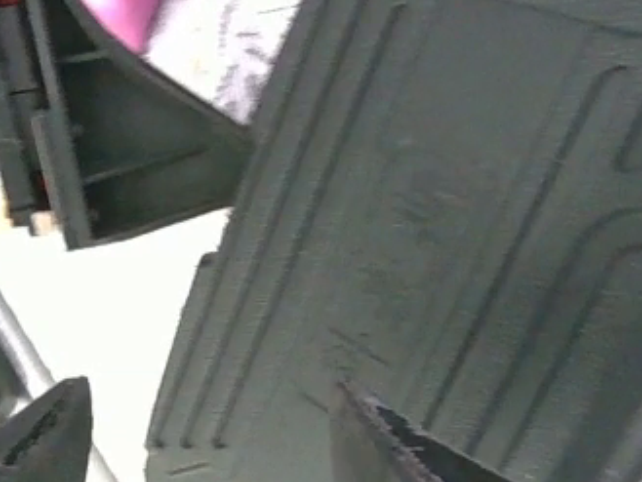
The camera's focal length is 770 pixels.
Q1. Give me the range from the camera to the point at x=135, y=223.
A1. That's 0.263 metres.

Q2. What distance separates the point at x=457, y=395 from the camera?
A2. 0.202 metres or so.

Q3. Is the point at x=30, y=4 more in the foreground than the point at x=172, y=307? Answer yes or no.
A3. Yes.

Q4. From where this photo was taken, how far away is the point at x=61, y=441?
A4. Depth: 0.109 metres.

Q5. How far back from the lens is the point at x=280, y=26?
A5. Somewhere near 0.335 metres.

